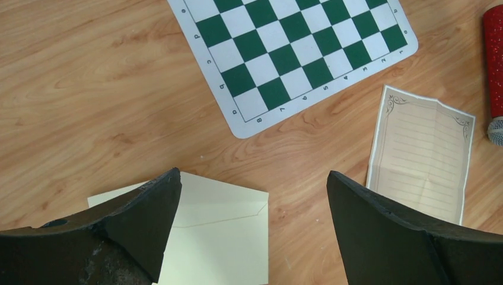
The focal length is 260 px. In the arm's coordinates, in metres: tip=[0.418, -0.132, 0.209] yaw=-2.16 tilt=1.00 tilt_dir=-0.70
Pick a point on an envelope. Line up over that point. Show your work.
Envelope: pixel (217, 246)
Going straight down, the gripper lands at: (228, 172)
Offset right in the picture: about -0.012 m
Offset up in the picture: about -0.097 m
Picture right, in the arm's axes = (cos(yaw), sin(yaw)) = (cos(-2.16), sin(-2.16)) = (-0.556, -0.831)
Picture up, in the arm's axes = (-sin(yaw), cos(yaw)) = (0.831, -0.556)
Move = offset right * picture right + offset up * picture up = -0.012 * (-0.556, -0.831) + (-0.097) * (0.831, -0.556) = (-0.074, 0.064) m
New position = tip + move = (0.418, -0.132) + (-0.074, 0.064) = (0.344, -0.068) m
Distance to move = sqrt((-0.074)^2 + 0.064^2) = 0.098 m
Lined up before the move (within 0.02 m)? 0.098 >= 0.02, so no
